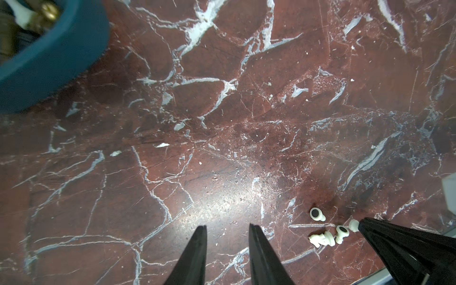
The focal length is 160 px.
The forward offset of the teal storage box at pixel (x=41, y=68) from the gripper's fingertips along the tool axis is 6.3 cm.
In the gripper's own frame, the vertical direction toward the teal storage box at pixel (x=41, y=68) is up.
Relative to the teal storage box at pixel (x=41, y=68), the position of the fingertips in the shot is lower.
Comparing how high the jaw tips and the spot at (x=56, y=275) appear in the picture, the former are higher.
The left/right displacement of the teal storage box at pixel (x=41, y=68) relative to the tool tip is 13.4 cm left.
